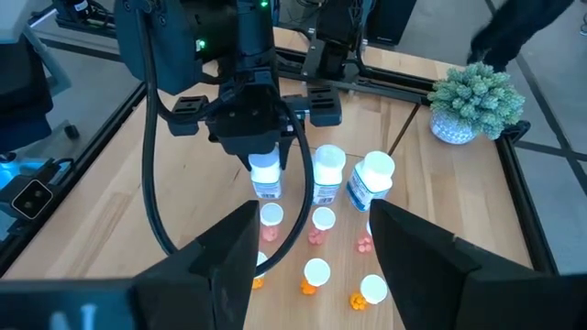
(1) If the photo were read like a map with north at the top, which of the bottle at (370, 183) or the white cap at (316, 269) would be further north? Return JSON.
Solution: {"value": "the bottle"}
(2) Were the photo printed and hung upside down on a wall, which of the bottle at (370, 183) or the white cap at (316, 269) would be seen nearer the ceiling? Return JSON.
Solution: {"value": "the white cap"}
